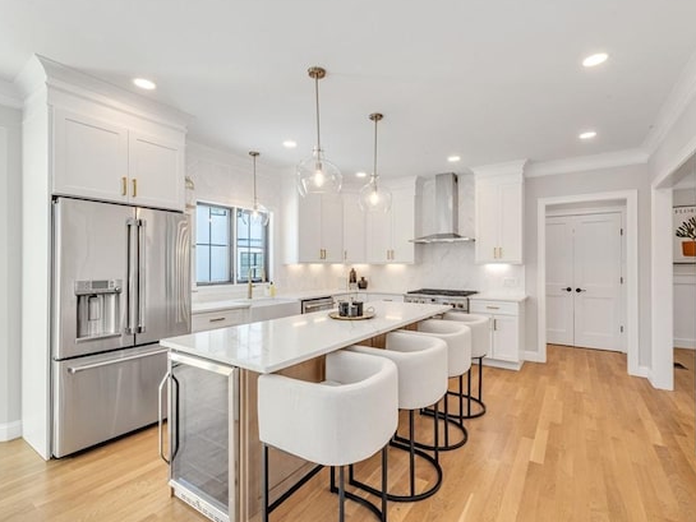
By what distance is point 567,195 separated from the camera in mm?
4495

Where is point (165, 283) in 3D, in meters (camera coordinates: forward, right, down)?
(3.03, -1.52, 0.19)

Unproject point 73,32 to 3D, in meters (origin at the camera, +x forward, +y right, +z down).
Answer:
(2.13, -1.59, -1.32)

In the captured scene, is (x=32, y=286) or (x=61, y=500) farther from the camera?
(x=32, y=286)

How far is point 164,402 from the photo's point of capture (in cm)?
302

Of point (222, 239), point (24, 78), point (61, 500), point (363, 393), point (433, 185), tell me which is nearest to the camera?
point (363, 393)

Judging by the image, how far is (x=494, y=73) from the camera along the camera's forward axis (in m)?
2.47

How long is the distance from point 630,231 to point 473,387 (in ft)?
8.61

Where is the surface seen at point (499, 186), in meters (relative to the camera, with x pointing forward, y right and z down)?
(4.71, 2.06, -1.00)

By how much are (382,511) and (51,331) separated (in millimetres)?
2475

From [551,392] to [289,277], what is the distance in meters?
3.58

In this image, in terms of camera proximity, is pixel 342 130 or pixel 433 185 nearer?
pixel 342 130

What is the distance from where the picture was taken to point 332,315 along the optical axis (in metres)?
2.78

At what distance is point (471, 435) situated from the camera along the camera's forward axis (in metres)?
2.73

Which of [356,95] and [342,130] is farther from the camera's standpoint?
[342,130]

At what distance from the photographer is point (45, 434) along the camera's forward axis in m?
2.50

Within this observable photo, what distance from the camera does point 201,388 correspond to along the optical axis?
6.46 feet

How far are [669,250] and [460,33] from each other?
342 cm

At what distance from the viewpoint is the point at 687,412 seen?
9.94 ft

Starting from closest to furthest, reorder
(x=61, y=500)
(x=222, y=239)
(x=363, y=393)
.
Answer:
(x=363, y=393) → (x=61, y=500) → (x=222, y=239)

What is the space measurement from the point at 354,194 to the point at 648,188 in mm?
3831

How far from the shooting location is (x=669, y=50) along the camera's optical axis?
2.16m

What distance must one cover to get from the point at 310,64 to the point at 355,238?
358 centimetres
